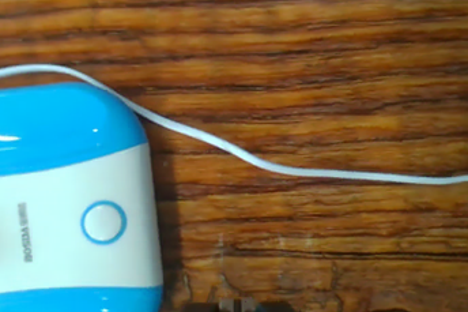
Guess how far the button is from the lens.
From the lens, the button is about 0.36 meters away.
